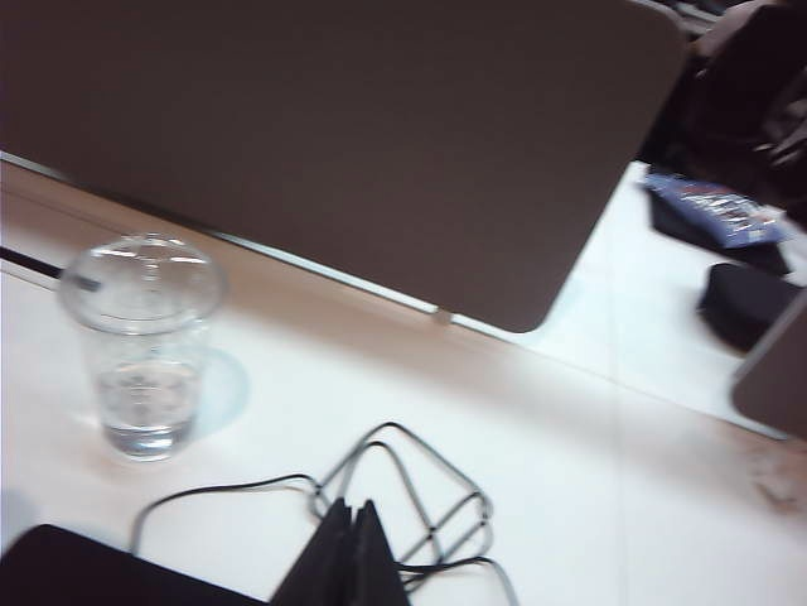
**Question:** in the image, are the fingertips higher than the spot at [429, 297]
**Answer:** no

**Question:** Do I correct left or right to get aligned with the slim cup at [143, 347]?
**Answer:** left

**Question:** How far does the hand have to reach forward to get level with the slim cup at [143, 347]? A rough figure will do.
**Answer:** 21 cm

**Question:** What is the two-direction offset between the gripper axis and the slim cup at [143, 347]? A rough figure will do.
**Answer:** left by 15 cm and down by 12 cm

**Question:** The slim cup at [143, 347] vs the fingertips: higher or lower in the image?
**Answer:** higher

